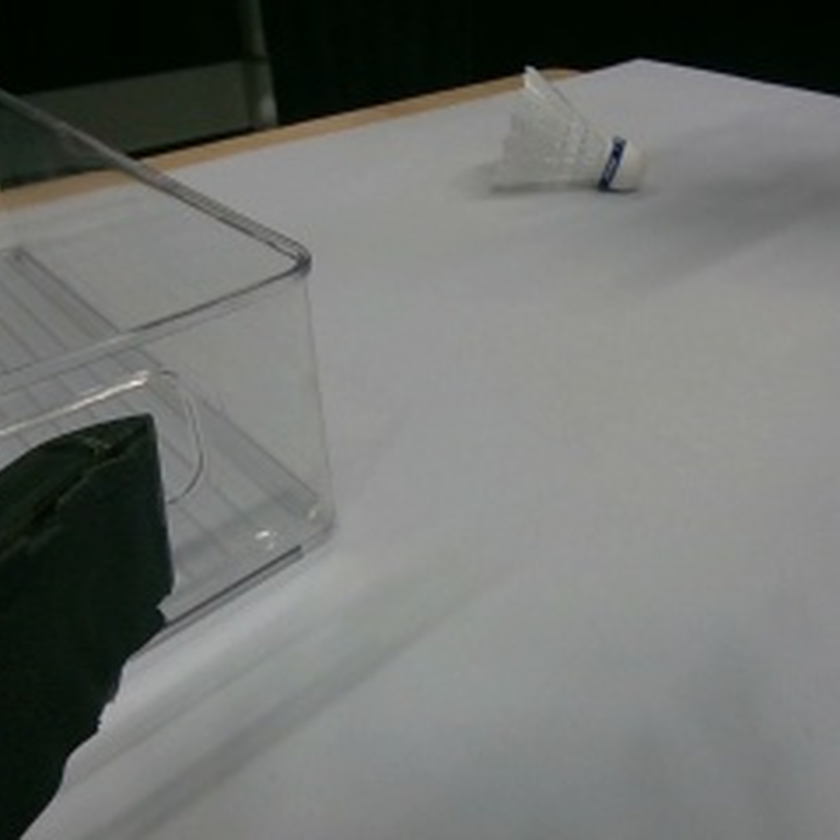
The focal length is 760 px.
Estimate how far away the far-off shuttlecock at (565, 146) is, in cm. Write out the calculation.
True size ≈ 7.5 cm
Endpoints: (509, 127), (641, 172)
Apparent size = √((641 - 509)² + (172 - 127)²) = 139 px
Depth = focal length × true size / apparent size = 760 × 7.5 / 139 = 41.0 cm
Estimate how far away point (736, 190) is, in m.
0.421
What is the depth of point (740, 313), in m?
0.308
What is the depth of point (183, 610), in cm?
17.8
